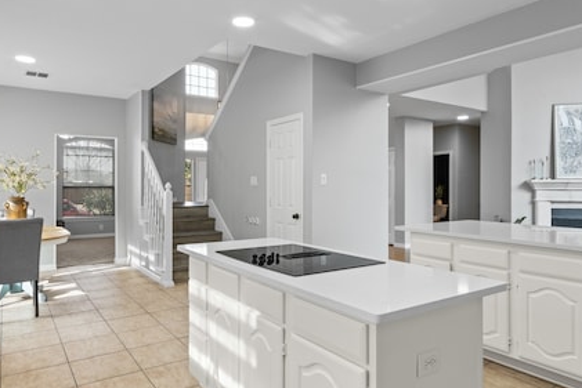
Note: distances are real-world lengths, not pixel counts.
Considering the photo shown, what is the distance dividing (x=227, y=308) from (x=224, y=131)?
4.37 m

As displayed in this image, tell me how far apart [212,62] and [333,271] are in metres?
8.66

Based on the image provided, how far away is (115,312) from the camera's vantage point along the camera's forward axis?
13.3 ft

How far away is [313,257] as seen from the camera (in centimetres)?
219

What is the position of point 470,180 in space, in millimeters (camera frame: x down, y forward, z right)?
(-324, 9779, 4054)

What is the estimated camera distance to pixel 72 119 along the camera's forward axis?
6015 millimetres

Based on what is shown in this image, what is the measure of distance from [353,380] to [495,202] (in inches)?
259

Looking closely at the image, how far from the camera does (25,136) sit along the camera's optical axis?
18.6 feet

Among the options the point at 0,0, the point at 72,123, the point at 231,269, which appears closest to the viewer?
the point at 231,269

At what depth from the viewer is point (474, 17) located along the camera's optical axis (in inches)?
134

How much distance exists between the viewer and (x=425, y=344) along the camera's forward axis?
4.81ft

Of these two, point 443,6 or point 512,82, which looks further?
point 512,82

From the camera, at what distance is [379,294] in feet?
4.92

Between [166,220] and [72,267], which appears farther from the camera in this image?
[72,267]

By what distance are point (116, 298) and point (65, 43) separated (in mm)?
2682

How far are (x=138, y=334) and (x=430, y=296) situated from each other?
110 inches

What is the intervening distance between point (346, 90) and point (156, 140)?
10.9 ft

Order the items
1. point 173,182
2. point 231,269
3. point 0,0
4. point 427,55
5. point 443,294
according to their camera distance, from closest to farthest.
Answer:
point 443,294 → point 231,269 → point 0,0 → point 427,55 → point 173,182

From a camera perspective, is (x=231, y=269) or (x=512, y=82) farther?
(x=512, y=82)

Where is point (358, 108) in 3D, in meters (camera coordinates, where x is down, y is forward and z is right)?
(-0.96, 4.73, 0.75)

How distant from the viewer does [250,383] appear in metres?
1.95

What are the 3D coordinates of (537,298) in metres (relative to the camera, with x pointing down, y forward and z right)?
(0.66, 2.74, 1.54)

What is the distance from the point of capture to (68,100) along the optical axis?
5979 mm
